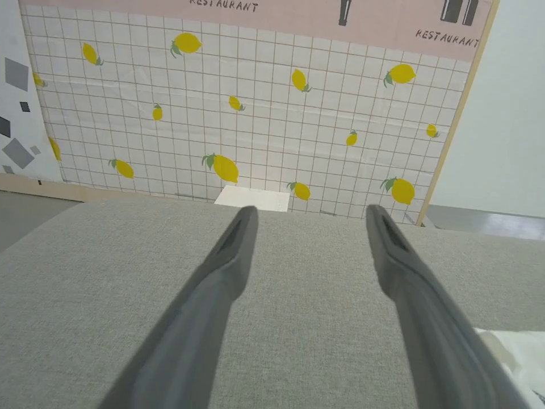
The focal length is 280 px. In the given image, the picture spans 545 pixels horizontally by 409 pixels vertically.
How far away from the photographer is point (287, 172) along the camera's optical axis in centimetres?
92.6

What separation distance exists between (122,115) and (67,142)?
237 mm

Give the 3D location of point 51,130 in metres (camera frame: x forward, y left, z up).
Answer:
(0.953, 0.726, 0.243)

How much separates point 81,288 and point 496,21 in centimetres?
120.6

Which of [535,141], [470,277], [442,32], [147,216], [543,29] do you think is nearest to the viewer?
[470,277]

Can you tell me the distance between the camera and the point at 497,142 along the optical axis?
0.956 metres

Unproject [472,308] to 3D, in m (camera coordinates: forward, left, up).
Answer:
(0.264, -0.202, -0.106)

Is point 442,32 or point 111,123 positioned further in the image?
point 111,123

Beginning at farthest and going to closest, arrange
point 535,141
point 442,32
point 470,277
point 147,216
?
point 535,141
point 442,32
point 147,216
point 470,277

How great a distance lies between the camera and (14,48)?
2.681 ft

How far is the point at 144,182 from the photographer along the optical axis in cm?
101.5

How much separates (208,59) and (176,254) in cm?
66.2

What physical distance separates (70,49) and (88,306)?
2.885 feet

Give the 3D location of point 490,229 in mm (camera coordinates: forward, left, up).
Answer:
(1088, -922, -106)

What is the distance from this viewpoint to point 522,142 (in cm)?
94.1

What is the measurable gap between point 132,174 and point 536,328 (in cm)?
108.4

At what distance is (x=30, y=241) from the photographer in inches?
12.99

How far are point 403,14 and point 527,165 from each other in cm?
80.5

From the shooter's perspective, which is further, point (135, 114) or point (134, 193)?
point (134, 193)

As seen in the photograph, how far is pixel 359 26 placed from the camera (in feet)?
2.286

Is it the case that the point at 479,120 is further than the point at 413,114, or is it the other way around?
the point at 479,120

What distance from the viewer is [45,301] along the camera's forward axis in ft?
0.837

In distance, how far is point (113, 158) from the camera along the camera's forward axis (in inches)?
38.66
